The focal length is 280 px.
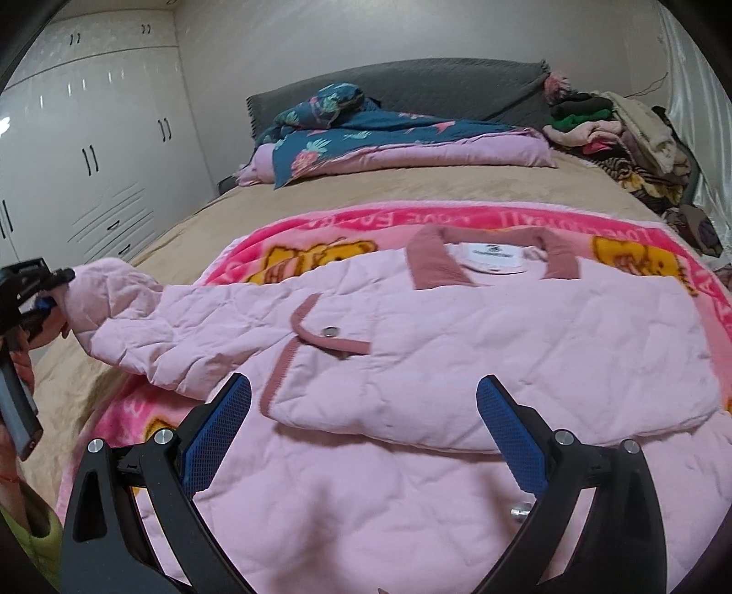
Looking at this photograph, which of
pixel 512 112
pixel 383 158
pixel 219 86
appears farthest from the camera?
pixel 219 86

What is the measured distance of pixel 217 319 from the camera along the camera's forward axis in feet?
0.974

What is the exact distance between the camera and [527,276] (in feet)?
0.991

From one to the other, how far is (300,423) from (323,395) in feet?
0.088

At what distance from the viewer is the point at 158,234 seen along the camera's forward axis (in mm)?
1827

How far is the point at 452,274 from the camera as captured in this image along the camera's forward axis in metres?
0.309

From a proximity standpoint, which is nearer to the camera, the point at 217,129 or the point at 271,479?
the point at 271,479

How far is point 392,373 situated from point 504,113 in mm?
1907

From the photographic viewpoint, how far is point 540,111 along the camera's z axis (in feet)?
4.107

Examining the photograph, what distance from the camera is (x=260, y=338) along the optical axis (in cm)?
26.4

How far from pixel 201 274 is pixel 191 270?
3.02 inches

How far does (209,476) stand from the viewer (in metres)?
0.066

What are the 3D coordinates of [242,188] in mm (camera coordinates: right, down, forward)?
(-690, -625, 1392)

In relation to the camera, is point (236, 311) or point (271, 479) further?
point (236, 311)

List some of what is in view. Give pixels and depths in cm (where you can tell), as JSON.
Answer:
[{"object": "pink bear blanket", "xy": [319, 256], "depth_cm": 46.6}, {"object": "bed", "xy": [191, 228], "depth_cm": 96.8}, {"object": "pink quilted jacket", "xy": [456, 330], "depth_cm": 21.1}, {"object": "sleeve", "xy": [137, 315]}]

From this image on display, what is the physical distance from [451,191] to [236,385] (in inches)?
30.06

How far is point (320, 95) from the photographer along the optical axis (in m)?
1.157

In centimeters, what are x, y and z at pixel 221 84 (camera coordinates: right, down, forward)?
(-126.2, -189.4, 168.0)
